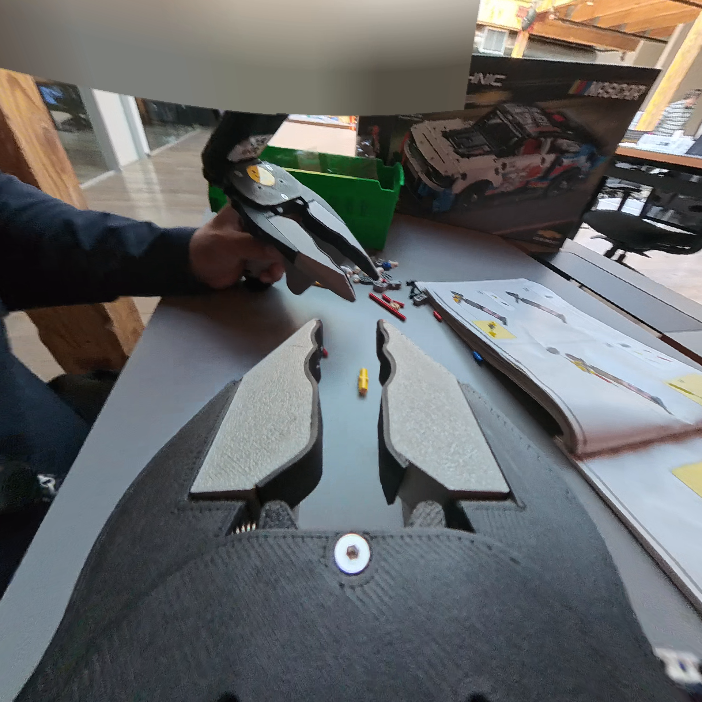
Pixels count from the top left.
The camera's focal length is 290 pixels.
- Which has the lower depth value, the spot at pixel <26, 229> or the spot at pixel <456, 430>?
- The spot at pixel <456, 430>.
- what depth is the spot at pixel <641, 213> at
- Approximately 1.959m.
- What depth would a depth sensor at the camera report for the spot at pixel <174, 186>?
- Approximately 3.234m.
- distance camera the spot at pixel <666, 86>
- Approximately 4.691m.
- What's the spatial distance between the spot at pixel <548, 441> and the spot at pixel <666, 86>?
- Approximately 7.877m.
